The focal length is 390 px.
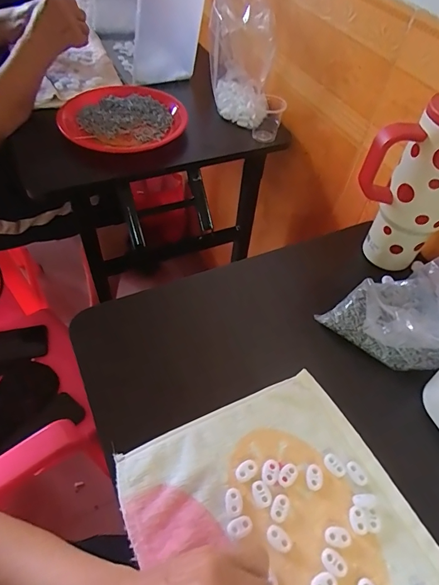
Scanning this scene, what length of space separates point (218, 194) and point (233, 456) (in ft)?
3.120

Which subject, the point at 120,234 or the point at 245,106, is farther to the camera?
the point at 120,234

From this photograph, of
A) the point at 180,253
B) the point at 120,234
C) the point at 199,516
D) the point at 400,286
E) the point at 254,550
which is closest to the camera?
the point at 254,550

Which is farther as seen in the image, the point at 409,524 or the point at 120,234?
the point at 120,234

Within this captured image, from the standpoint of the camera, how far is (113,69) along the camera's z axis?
35.37 inches

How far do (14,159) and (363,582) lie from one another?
2.596 feet

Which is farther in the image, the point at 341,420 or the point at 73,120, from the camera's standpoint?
the point at 73,120

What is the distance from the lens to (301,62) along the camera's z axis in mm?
756

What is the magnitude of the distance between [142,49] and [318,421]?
2.808 feet

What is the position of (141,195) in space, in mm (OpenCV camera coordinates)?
(-307, -382, 1514)

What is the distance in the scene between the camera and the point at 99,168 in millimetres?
713

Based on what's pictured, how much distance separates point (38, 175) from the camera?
2.429 feet

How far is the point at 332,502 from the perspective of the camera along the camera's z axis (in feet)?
1.155

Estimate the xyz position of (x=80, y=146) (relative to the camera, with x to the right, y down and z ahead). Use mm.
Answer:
(-240, -251, 665)

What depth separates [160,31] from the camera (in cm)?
82.6

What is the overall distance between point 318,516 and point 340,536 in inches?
0.88

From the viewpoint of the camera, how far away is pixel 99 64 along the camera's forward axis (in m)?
0.902

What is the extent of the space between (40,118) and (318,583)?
2.844ft

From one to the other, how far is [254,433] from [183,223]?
1254 millimetres

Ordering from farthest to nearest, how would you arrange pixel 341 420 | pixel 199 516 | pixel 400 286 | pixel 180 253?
pixel 180 253
pixel 400 286
pixel 341 420
pixel 199 516

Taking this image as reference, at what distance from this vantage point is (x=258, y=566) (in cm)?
28.8

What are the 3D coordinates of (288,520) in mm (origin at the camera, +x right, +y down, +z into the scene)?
(61, 202, 342)

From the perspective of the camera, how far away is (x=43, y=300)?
1263mm
